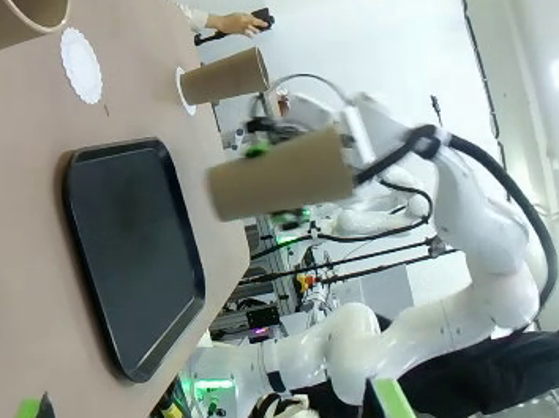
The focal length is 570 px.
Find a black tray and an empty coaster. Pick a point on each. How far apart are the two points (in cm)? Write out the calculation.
Black tray: pixel (135, 257), depth ≈ 68.5 cm
Empty coaster: pixel (81, 65), depth ≈ 66.4 cm
Gap across the image ≈ 24.1 cm
Depth gap = 68.5 - 66.4 = 2.1 cm
Distance = √(gap across the image² + depth gap²) = √(24.1² + 2.1²) = 24.2 cm
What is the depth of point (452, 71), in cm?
327.4
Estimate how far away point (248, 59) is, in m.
1.02
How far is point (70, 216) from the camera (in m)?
0.55
